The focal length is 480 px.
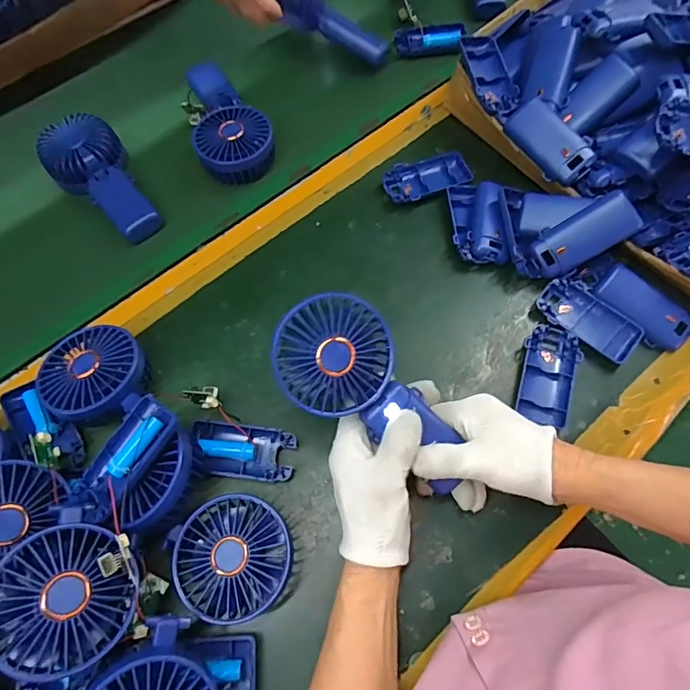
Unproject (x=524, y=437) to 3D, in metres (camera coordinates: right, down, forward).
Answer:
(0.131, 0.068, 0.350)

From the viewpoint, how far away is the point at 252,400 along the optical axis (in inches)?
17.37

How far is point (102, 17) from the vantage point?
66.6 centimetres

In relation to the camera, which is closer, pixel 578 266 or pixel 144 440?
pixel 144 440

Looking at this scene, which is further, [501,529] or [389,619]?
[501,529]

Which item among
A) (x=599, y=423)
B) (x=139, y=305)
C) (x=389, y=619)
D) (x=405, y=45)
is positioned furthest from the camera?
(x=405, y=45)

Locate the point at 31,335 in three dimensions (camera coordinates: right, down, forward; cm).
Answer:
(-45.5, -1.4, 69.4)

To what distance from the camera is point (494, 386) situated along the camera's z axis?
1.455 feet

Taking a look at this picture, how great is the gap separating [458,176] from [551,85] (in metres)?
0.122

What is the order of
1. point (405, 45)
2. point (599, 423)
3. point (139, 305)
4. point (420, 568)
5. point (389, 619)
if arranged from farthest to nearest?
point (405, 45), point (139, 305), point (599, 423), point (420, 568), point (389, 619)

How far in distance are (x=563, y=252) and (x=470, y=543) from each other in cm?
27.9

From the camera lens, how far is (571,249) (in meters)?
0.454

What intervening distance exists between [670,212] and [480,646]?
0.414 meters

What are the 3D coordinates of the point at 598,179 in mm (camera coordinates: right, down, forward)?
(247, -161, 466)

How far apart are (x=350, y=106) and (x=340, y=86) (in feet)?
0.110

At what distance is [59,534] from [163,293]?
0.245 metres

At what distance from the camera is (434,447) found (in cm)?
35.5

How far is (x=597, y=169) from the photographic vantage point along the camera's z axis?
471 mm

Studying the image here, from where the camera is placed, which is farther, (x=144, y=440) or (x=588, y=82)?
(x=588, y=82)

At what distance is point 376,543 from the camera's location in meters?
0.329

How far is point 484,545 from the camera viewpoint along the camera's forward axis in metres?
0.391

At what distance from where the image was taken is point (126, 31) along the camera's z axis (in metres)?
0.716

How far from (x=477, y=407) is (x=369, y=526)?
12.1 centimetres
